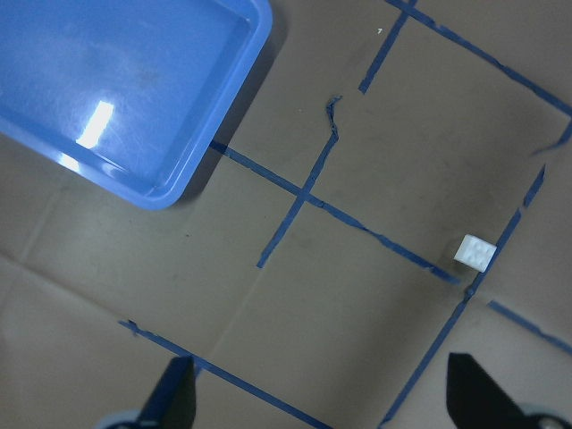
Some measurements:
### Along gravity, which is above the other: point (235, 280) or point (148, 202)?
It's point (148, 202).

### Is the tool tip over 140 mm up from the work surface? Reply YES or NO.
YES

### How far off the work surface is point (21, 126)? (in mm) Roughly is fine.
Its height is 22 mm.

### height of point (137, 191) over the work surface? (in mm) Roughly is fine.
Its height is 25 mm.

